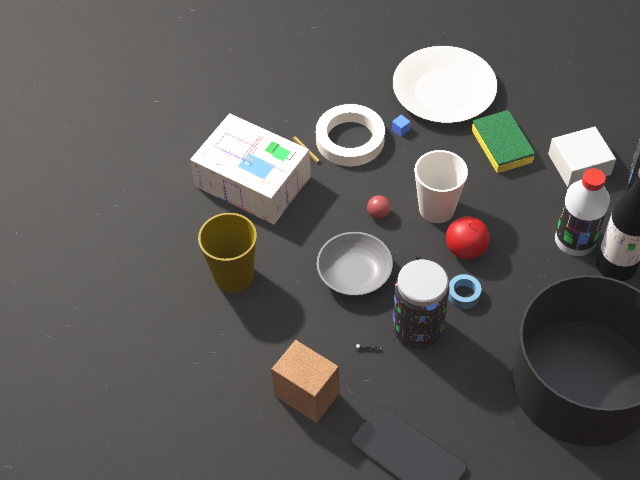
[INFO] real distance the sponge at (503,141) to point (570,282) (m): 0.33
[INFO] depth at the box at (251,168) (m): 1.61
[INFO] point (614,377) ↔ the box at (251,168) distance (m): 0.61
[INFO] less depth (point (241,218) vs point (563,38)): point (241,218)
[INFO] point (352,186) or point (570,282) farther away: point (352,186)
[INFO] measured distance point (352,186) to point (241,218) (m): 0.23
